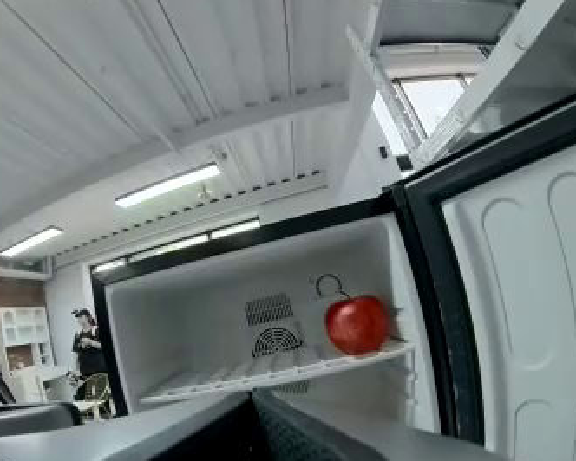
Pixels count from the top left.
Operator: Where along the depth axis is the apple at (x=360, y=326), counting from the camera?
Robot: 0.292 metres
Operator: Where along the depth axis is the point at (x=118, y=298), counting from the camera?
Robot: 0.296 metres
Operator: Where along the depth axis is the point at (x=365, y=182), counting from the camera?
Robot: 4.054 metres
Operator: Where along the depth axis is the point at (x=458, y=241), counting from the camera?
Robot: 0.221 metres
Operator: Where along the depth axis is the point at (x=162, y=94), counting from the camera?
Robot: 1.815 metres
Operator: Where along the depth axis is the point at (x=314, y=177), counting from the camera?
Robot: 4.021 metres
